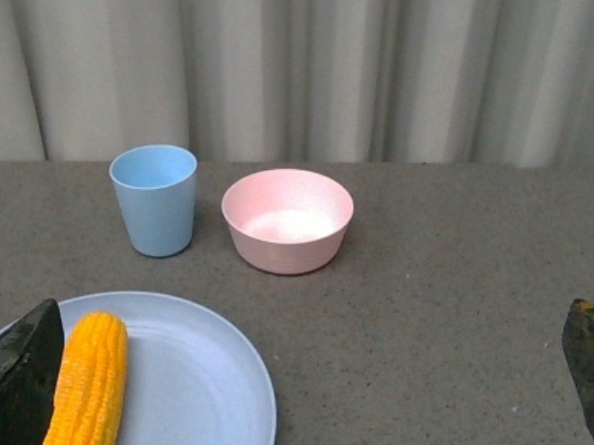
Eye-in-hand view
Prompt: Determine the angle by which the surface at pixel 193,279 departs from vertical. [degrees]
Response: 90

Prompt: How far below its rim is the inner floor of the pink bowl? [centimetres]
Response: 4

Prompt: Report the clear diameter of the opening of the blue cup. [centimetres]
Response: 7

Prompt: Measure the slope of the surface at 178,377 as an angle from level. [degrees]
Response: 1

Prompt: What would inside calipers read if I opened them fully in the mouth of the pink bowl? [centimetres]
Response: 11

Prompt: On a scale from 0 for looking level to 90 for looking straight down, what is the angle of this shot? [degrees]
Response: 35

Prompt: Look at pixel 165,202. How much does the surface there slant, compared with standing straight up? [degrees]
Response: 7

